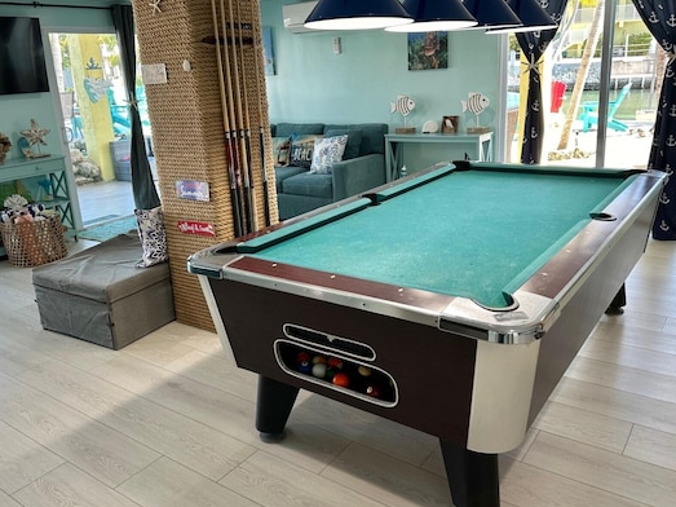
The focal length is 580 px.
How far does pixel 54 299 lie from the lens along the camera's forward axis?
355cm

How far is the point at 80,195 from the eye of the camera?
23.2ft

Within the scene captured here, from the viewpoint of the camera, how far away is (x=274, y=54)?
6.63m

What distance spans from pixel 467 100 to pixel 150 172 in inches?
134

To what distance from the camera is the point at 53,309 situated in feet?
11.8

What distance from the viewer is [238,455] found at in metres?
2.38

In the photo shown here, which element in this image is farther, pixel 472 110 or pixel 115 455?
pixel 472 110

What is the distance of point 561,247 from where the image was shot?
1.98 metres

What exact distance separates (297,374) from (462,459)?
621mm

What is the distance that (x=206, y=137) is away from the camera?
3.20m

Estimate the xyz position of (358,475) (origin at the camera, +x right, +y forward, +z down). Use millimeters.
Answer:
(79, 2240, 840)

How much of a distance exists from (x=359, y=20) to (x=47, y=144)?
474 cm

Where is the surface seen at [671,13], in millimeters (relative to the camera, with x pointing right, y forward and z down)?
(2528, 4338, -1818)

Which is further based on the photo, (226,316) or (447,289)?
(226,316)

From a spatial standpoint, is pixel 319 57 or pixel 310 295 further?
pixel 319 57

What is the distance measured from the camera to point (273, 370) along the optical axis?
6.99ft

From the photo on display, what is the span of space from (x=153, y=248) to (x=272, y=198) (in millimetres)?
788

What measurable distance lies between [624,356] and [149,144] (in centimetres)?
543

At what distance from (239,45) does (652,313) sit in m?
2.83

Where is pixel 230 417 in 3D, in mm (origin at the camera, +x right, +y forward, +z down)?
(-482, 2648, 733)

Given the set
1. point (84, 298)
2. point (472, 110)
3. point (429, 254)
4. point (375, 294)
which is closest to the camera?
point (375, 294)

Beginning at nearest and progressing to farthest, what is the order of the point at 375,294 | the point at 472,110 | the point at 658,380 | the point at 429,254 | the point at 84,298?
the point at 375,294, the point at 429,254, the point at 658,380, the point at 84,298, the point at 472,110

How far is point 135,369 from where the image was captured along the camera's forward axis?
3137mm
